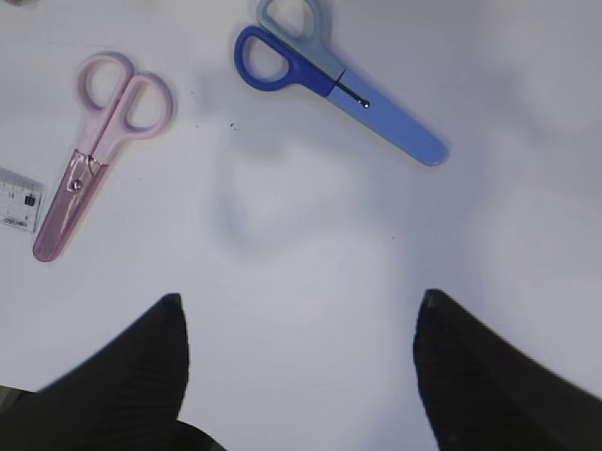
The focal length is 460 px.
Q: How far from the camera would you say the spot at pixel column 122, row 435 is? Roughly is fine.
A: 3 in
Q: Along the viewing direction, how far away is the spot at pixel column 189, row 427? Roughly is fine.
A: 11 in
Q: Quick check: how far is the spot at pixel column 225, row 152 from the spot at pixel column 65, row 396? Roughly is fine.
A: 7 in
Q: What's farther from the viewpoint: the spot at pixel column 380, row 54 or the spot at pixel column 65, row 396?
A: The spot at pixel column 380, row 54
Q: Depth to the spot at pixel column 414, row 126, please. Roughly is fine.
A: 9 in
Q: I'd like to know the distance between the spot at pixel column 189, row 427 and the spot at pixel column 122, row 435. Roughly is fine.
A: 9 in
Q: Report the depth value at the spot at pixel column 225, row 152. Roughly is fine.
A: 10 in
